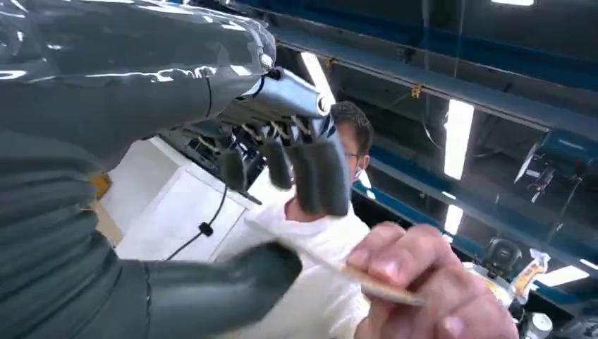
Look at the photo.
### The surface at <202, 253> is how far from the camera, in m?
Approximately 0.607 metres.

